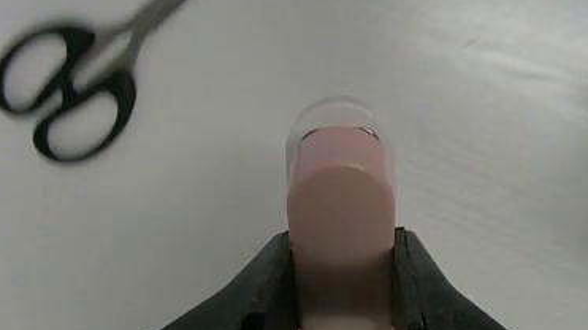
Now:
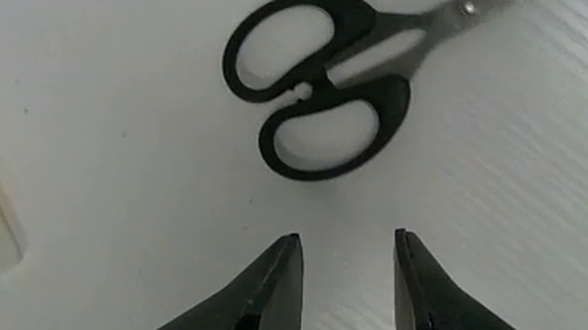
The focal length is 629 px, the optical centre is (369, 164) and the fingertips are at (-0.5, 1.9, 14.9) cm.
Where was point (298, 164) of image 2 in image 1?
[66, 153]
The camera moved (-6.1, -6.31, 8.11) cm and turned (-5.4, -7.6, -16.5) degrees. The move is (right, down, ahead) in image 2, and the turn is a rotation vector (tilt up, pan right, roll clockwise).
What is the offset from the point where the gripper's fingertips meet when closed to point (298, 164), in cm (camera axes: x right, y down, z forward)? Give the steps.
Match in image 1: (66, 153)
Lens distortion: small
Without the rotation = (66, 153) rotated by (5.4, 7.6, 16.5) degrees = (182, 25)
Parallax in y = 25 - 164 = -139 px
Pixels from centre = 25 - 164 = -139 px
Depth = (focal length · move down - pixels from centre · move ahead) / parallax = (629 · (-6.31) - (-139) · 8.11) / (-139) = (-3968.99 - (-1127.29)) / (-139) = -2841.7 / (-139) = 20.4 cm
Right of the camera = (x - centre x) · depth / focal length = (298 - 369) · 20.4 / 629 = -2.3 cm
Down from the camera = (y - centre y) · depth / focal length = (164 - 164) · 20.4 / 629 = 0.0 cm
Offset = (right, down, depth) - fingertips = (-2.3, 0.0, 20.4) - (-0.5, 1.9, 14.9) = (-1.8, -1.9, 5.5) cm
Would the fingertips close on that exact spot? no
